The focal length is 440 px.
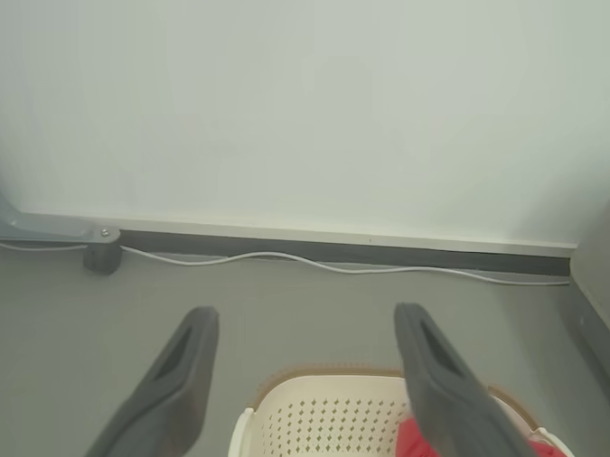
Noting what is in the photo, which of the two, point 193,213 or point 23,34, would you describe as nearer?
point 23,34

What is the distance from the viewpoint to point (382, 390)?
453 mm

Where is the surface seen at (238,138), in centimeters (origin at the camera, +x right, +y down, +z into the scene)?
(-10.1, -13.7, 69.9)

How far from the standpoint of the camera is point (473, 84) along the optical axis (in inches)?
25.47

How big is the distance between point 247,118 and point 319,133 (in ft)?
0.363

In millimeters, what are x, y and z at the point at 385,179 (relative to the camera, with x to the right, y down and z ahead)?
(135, -80, 739)

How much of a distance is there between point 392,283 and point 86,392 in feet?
1.715

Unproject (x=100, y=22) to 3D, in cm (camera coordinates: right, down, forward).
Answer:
(-26.4, -26.7, 60.3)

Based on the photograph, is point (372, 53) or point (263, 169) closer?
point (372, 53)

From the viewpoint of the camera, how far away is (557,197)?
0.759m

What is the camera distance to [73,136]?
696 mm

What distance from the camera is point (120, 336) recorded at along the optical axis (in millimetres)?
651

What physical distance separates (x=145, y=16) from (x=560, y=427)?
784 millimetres

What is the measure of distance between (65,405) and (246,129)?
18.21 inches

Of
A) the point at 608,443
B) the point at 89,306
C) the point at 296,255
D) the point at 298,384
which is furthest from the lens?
the point at 296,255

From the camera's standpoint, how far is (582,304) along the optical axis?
64.1 cm

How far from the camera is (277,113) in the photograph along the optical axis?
67.6 centimetres

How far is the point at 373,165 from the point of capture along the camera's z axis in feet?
2.380

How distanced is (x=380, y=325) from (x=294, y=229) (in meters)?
0.228

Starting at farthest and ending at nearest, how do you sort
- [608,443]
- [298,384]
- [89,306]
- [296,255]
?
[296,255]
[89,306]
[608,443]
[298,384]

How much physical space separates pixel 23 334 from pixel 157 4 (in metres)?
0.502

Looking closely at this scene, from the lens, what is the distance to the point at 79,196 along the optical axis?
761 millimetres

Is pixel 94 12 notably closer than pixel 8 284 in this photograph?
Yes
